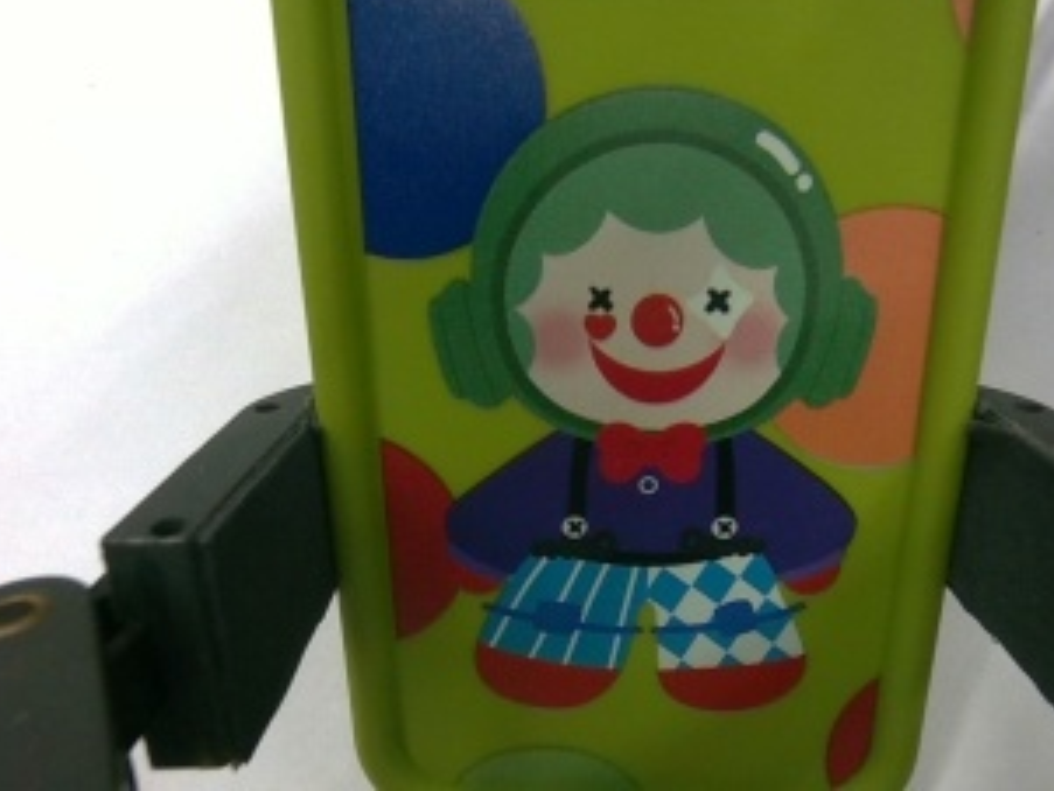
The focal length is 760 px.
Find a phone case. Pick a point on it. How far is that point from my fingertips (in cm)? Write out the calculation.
Where the fingertips would meet: pixel (638, 421), depth ~ 11.4 cm
Phone case: pixel (653, 152), depth ~ 7.4 cm
Ahead = object depth - fingertip depth = 7.4 - 11.4 = -4.0 cm
Right of the fingertips ~ -0.2 cm
Down from the fingertips ~ -2.9 cm
Total distance = sqrt(ahead**2 + right**2 + down**2) = sqrt((-4.0)**2 + (-0.2)**2 + (-2.9)**2) = 4.9 cm
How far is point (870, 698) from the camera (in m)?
0.09
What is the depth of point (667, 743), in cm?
8.8
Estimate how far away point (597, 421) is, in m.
0.08
